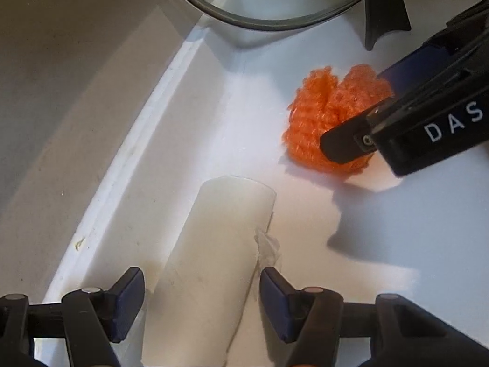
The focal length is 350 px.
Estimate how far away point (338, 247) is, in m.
0.17
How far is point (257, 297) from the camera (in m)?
0.17
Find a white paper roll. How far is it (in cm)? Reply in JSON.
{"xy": [195, 306], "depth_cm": 15.3}
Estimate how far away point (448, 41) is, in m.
0.15
